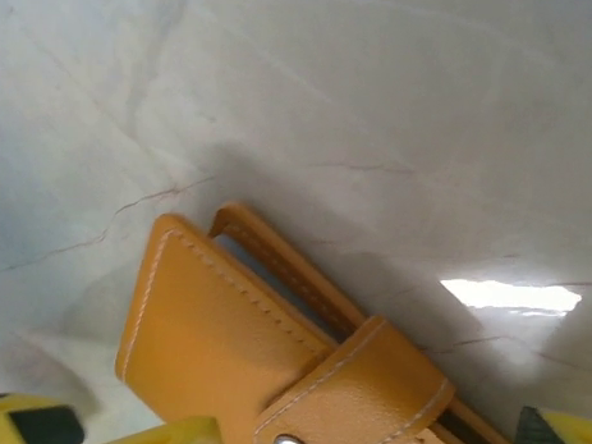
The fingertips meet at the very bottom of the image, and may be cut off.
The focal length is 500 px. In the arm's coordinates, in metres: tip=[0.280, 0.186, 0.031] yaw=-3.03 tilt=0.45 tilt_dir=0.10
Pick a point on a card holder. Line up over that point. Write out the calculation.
Card holder: pixel (353, 442)
Where the gripper would land: (380, 426)
Error right in the image ≈ -0.006 m
Error up in the image ≈ -0.006 m
Image right, in the arm's axes = (cos(yaw), sin(yaw)) = (cos(-3.03), sin(-3.03)) = (-0.994, -0.111)
Image up, in the arm's axes = (-sin(yaw), cos(yaw)) = (0.111, -0.994)
Move = error right · image right + error up · image up = -0.006 · (-0.994, -0.111) + (-0.006) · (0.111, -0.994) = (0.005, 0.007) m
Goal = tip + move = (0.280, 0.186) + (0.005, 0.007) = (0.285, 0.193) m
Distance to move = √(0.005² + 0.007²) = 0.009 m
Lined up before the move (within 0.02 m)? 0.009 < 0.02, so yes
